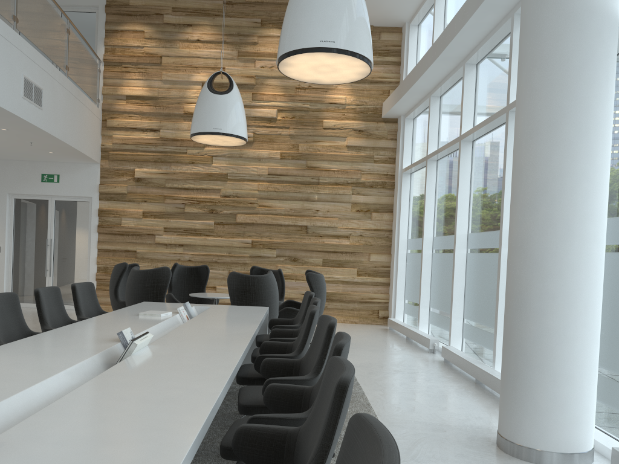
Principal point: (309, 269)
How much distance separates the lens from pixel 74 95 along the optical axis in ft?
30.8

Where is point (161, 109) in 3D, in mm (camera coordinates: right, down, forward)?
(-3077, -3320, 11114)

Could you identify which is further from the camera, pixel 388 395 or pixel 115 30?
pixel 115 30

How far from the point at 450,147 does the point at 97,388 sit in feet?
22.7

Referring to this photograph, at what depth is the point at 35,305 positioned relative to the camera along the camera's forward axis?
11.4 m

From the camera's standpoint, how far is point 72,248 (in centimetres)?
1137

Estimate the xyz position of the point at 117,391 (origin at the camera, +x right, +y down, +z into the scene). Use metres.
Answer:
(-0.86, 0.55, 2.41)

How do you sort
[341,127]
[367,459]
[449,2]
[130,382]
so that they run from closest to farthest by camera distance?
1. [367,459]
2. [130,382]
3. [449,2]
4. [341,127]

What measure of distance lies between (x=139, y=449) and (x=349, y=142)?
9948 millimetres

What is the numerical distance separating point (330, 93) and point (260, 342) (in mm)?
6954

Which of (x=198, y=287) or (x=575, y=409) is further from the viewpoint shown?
(x=198, y=287)

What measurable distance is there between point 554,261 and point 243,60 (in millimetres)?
9054

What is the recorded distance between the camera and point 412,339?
9.31m

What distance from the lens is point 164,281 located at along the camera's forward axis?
6.95 meters

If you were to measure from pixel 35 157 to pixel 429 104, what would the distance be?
25.4 ft

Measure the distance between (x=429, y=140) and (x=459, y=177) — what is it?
1804mm

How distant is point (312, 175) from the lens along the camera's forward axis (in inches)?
436

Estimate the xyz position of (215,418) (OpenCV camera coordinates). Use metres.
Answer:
(-0.77, 1.23, 4.41)

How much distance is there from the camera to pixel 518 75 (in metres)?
4.00

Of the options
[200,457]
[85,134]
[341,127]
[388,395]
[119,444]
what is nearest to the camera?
[119,444]

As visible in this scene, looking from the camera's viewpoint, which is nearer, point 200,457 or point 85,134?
point 200,457

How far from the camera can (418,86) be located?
29.4 feet

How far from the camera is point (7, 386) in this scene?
239 cm
